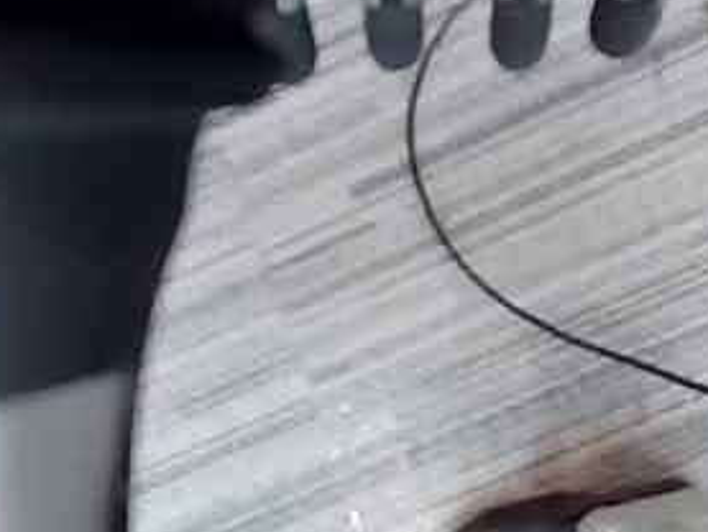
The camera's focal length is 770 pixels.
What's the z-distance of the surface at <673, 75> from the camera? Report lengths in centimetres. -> 63.7 cm
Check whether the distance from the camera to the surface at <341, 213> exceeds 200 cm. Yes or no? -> no
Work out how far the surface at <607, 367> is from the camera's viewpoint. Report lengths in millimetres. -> 603 mm
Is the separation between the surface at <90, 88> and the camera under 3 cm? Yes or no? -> no
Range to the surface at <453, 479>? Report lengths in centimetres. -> 60.6 cm
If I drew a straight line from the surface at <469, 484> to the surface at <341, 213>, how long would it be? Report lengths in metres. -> 0.250 m
